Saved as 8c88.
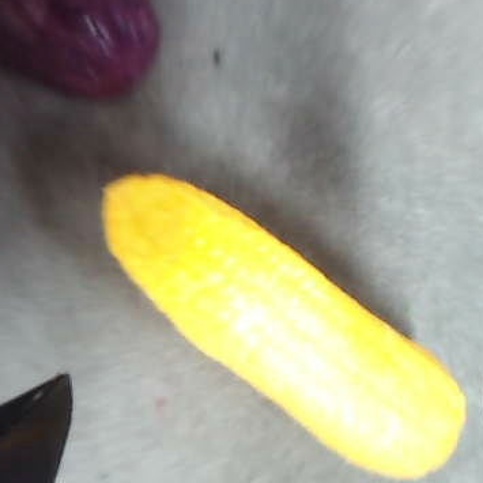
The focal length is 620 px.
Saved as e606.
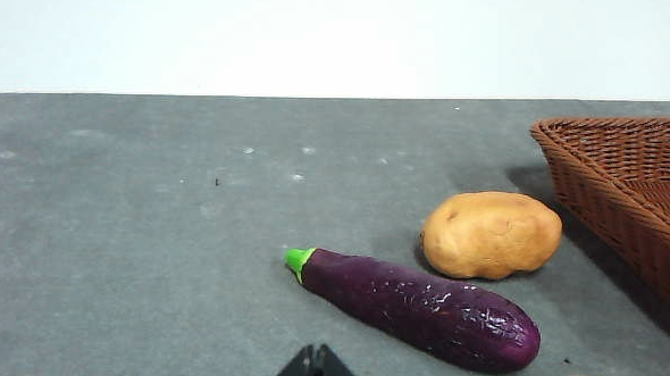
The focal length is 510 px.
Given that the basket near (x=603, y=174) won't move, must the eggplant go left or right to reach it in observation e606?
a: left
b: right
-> b: right
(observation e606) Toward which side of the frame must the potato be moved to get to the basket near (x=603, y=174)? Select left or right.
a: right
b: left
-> a: right
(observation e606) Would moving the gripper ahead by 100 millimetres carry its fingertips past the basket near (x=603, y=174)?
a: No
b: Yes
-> a: No
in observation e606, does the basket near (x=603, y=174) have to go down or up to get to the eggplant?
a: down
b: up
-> a: down
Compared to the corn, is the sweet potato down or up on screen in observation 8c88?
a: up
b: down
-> a: up
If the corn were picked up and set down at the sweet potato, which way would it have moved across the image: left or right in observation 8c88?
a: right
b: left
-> b: left
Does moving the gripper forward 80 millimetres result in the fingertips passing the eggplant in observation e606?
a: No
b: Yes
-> a: No
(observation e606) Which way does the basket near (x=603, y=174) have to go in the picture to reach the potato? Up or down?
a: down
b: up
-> a: down
